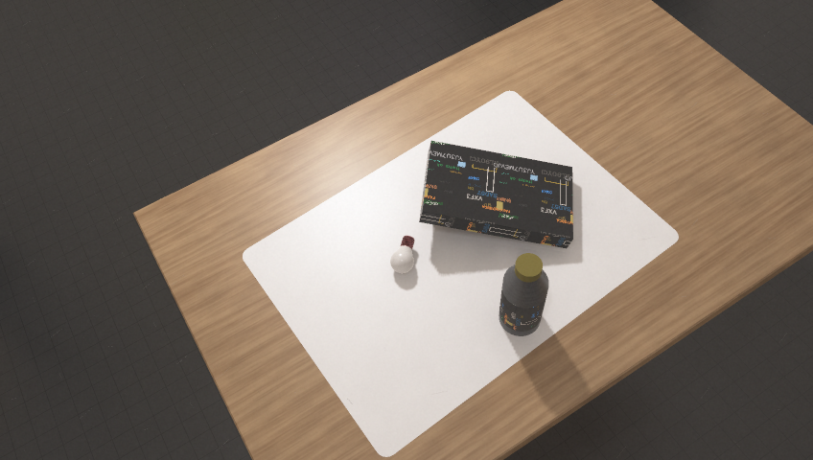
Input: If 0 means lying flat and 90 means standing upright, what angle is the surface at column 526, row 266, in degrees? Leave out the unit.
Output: 0
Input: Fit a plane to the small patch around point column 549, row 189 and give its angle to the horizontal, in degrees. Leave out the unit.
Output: 12
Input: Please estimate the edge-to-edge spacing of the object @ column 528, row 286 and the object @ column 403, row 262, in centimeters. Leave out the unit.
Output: 13
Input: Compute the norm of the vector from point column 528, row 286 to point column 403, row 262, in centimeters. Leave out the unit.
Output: 19
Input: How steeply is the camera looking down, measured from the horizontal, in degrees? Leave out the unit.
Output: 57
